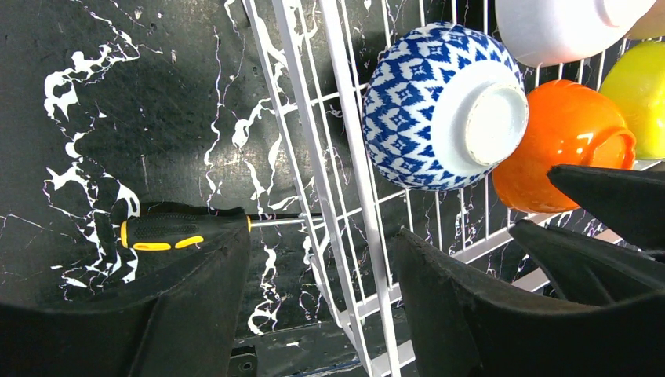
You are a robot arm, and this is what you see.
Operator: The black-and-yellow screwdriver at x=158, y=232 right of the gripper?
Robot: no
Operator: Measure the gap from the fingertips to the yellow-green bowl at x=634, y=86. Report lengths in centimeters.
Robot: 31.4
Operator: How far ahead, along the approach direction, is the black-and-yellow screwdriver at x=158, y=232 from the gripper fingers? Report lengths in centimeters.
Robot: 3.8
